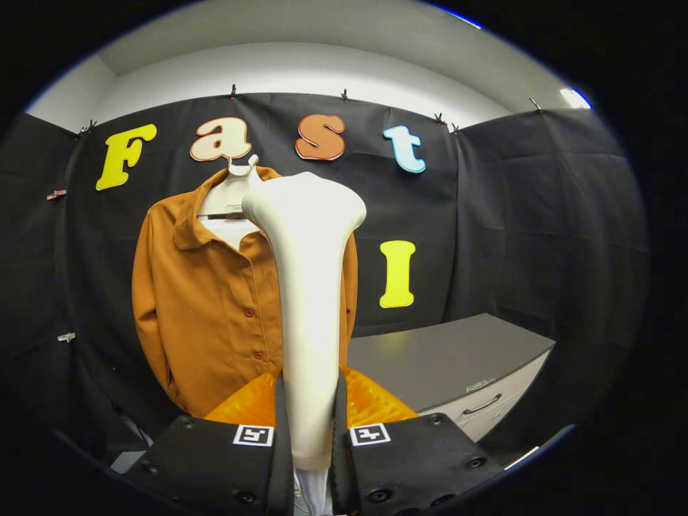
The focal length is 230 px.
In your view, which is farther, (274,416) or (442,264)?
(442,264)

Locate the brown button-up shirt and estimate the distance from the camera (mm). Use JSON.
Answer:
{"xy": [207, 315], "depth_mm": 343}

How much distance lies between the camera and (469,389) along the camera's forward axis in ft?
1.045

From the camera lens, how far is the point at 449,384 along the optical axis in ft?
1.128

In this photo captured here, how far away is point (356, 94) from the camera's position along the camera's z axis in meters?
0.872

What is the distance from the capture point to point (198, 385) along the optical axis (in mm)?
318

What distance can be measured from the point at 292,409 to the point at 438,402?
0.329 metres

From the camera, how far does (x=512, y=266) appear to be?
2.817ft

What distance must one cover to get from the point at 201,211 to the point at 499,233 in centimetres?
112.8

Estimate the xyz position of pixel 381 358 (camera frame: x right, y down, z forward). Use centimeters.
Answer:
(8.7, 24.7, 46.0)

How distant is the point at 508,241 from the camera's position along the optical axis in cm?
87.6

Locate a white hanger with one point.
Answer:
(228,193)

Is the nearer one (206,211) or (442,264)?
(206,211)

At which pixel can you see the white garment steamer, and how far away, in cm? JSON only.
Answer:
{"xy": [307, 301], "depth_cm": 11.5}

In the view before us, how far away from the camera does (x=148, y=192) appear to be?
1.928 feet

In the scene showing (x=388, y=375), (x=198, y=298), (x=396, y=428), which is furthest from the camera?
(x=388, y=375)

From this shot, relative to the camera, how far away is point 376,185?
0.911m

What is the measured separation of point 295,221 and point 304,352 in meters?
0.079

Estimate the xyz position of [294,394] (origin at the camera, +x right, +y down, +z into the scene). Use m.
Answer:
(-0.024, 0.083, 0.102)

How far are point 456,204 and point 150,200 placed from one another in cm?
132.7
